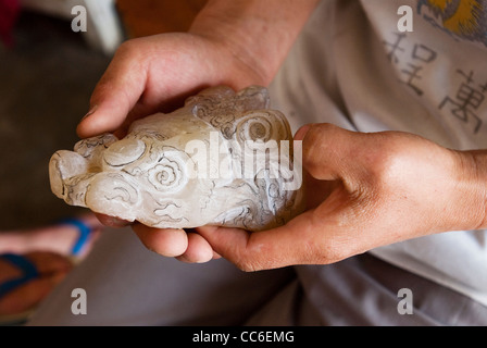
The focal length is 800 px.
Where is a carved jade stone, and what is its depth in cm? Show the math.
Position in the image: (190, 166)
Edge pixels: (51, 179), (292, 156)
Size in pixels = sqrt((292 - 51)^2 + (179 - 156)^2) = 242 px
Physical size ≈ 16.0 cm
Depth = focal length * physical size / size in pixels = 800 * 16.0 / 242 = 52.9 cm
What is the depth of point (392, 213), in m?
0.49
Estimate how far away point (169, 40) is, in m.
0.58
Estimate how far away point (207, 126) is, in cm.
53.6
